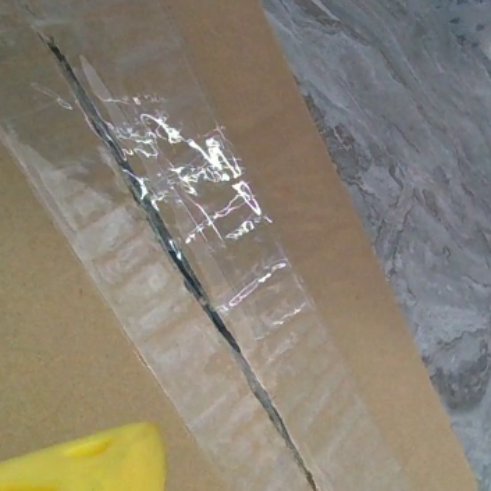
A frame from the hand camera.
jaw tip to the box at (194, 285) distance:
5.3 centimetres
